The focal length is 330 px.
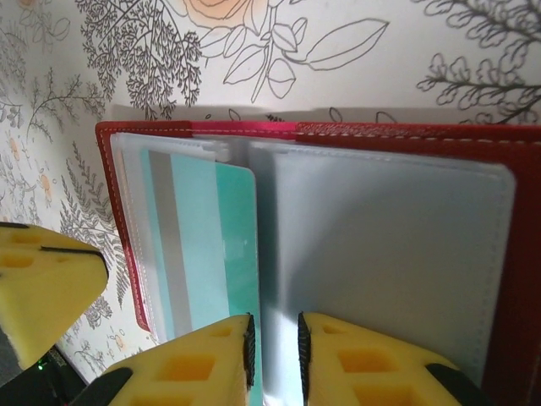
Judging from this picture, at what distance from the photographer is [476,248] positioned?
60 millimetres

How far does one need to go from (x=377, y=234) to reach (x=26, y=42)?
22.4 cm

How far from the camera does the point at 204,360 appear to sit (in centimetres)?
7.0

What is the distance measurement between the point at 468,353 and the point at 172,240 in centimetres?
9.4

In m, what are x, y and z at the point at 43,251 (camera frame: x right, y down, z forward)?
(-0.086, 0.018, 0.123)

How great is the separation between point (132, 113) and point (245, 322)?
101 mm

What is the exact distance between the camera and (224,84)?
101 mm

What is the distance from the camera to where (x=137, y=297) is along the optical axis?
0.550ft

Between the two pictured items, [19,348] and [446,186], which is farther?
[19,348]

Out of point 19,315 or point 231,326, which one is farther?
point 19,315

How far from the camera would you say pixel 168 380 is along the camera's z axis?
0.06 meters

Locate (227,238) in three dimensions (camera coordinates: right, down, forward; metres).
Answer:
(-0.013, 0.011, 0.097)

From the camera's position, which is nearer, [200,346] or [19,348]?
[200,346]

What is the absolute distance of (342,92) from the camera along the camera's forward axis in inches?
3.07

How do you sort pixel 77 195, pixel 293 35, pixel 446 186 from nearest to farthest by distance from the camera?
pixel 446 186
pixel 293 35
pixel 77 195

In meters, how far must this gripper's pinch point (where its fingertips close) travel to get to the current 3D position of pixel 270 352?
0.02

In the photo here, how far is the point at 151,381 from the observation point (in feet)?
0.19

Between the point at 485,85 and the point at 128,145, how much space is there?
4.33 inches

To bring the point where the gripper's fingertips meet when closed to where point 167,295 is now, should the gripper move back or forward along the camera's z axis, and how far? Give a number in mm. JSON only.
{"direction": "forward", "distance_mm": 42}

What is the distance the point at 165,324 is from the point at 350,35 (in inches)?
5.24

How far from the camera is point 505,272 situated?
0.198 ft

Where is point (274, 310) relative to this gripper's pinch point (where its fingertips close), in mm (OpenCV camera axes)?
(-1, -3, 6)

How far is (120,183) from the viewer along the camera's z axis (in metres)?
0.14

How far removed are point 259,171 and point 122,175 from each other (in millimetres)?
71

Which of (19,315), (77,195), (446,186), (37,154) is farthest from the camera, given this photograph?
(37,154)

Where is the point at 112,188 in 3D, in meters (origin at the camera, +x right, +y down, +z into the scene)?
(-0.073, -0.007, 0.151)

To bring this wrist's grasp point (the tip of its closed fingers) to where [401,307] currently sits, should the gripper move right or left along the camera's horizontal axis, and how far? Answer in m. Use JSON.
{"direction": "right", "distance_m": 0.027}
